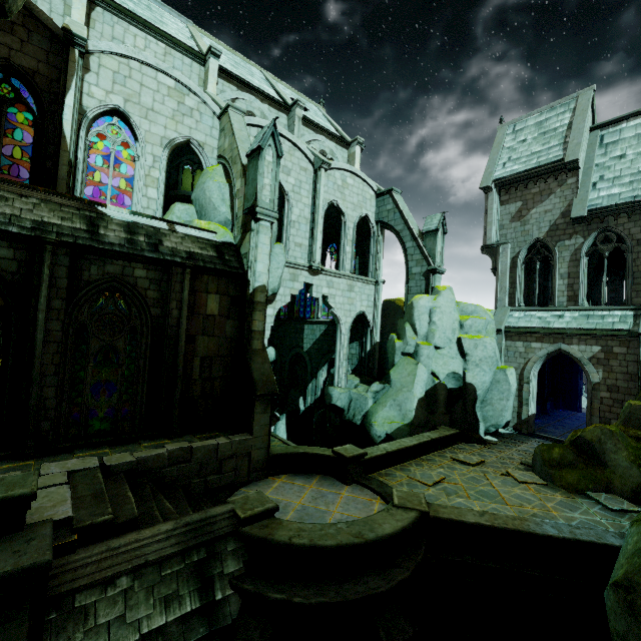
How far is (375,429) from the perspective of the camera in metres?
17.3

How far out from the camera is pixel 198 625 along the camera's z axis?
590cm

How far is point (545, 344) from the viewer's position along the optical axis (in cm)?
1855

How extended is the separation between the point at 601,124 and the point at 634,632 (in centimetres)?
2516

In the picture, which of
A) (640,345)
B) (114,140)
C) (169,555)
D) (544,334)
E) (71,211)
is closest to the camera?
(169,555)

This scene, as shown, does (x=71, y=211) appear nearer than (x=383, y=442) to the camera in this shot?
Yes

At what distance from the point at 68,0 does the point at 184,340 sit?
17.1 metres

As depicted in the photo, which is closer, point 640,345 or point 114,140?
point 114,140

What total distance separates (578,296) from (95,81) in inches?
992

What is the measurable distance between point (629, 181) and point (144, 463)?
25.4 metres

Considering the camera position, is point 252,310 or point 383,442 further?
point 383,442

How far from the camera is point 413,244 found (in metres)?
20.4

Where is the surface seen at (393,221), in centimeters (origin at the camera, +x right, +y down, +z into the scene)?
(492, -669, 2173)

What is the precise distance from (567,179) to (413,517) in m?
21.1

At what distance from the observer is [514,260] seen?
68.3 feet

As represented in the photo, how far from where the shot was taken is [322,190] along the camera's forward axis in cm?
1908

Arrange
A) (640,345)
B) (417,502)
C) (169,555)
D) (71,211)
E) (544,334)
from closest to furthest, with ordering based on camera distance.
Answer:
(169,555) → (417,502) → (71,211) → (640,345) → (544,334)

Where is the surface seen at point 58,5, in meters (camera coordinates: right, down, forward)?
(-11.72, -14.09, 14.34)

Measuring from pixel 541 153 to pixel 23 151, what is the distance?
3392cm

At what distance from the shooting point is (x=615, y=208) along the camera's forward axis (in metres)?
17.0

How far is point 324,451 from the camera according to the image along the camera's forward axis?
12.2 m

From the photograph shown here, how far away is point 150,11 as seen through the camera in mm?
19141

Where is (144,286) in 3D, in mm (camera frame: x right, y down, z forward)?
(-5574, -1064, 10164)
